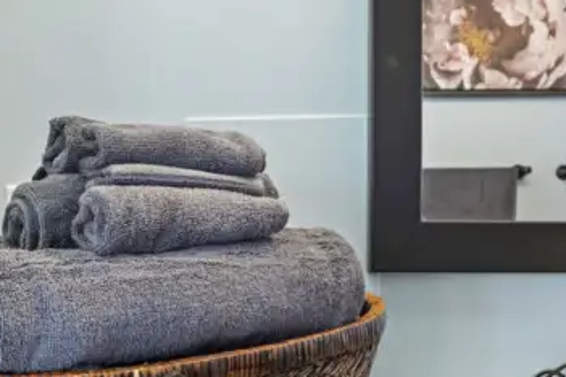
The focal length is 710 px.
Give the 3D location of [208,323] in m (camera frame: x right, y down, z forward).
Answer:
(-0.05, 0.10, 0.51)

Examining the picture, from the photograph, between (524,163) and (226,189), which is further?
(524,163)

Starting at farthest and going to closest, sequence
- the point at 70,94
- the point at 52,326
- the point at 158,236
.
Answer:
1. the point at 70,94
2. the point at 158,236
3. the point at 52,326

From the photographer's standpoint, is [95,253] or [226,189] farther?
[226,189]

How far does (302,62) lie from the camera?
3.11 ft

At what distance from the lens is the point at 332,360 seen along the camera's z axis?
22.9 inches

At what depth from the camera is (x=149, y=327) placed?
0.48 metres

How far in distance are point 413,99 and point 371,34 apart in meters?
0.10

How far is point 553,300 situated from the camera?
96cm

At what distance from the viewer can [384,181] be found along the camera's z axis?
0.92 metres

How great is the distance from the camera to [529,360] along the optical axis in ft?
3.13

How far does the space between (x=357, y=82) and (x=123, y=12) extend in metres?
0.32

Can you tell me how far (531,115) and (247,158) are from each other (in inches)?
18.2

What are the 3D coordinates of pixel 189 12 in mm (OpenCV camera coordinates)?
(-124, -229, 934)

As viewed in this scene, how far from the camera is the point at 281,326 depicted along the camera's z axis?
1.83 feet

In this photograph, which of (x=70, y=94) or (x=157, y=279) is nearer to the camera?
(x=157, y=279)

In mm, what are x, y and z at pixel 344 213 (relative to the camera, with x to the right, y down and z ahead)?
(78, 34, 944)

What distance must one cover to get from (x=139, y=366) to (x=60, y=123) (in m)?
0.25

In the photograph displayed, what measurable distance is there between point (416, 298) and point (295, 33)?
382 mm

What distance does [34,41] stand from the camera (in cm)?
91

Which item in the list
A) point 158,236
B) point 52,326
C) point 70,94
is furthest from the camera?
point 70,94

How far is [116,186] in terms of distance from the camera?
0.56 metres

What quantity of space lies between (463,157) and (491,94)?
0.09 metres
